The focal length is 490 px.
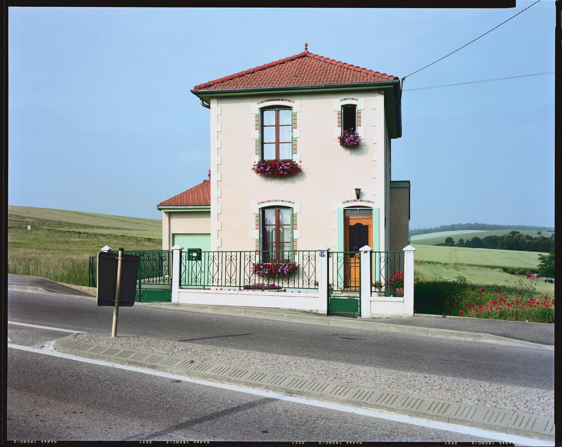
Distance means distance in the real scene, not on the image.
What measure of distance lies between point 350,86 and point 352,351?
9429 mm

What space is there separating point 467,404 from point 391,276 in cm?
954

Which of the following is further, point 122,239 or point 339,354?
point 122,239

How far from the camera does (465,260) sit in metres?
34.4

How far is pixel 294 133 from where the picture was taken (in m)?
15.6

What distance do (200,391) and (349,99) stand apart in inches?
459

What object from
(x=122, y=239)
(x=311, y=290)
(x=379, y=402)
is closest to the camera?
(x=379, y=402)

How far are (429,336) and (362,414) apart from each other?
5.62m

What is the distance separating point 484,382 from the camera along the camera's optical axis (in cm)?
606

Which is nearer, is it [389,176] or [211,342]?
[211,342]

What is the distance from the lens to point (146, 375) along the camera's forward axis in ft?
21.1

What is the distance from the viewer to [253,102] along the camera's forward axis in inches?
626

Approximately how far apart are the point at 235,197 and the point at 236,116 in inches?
105

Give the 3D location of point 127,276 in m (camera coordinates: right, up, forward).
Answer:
(-2.47, -0.85, 7.87)

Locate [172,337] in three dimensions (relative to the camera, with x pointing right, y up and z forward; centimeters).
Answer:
(-200, -210, 899)

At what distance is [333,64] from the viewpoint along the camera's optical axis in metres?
16.8

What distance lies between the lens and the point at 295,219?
15.6 metres

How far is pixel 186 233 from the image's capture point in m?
19.6

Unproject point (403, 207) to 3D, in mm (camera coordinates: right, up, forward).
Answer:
(4551, 587, 18203)

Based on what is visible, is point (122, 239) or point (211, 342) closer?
point (211, 342)

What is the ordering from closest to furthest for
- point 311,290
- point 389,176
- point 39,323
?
point 39,323 → point 311,290 → point 389,176

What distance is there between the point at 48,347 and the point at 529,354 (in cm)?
799

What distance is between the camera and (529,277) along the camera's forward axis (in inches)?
835
